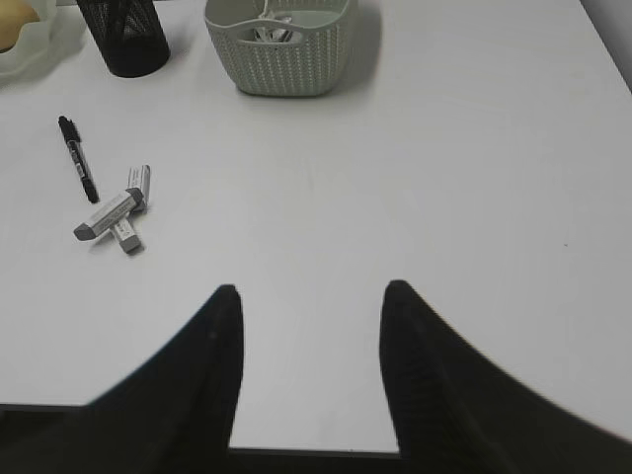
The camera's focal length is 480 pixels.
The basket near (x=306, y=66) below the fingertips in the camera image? No.
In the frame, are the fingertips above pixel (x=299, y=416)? Yes.
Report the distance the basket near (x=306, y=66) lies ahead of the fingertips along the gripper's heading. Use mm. Around 410 mm to go.
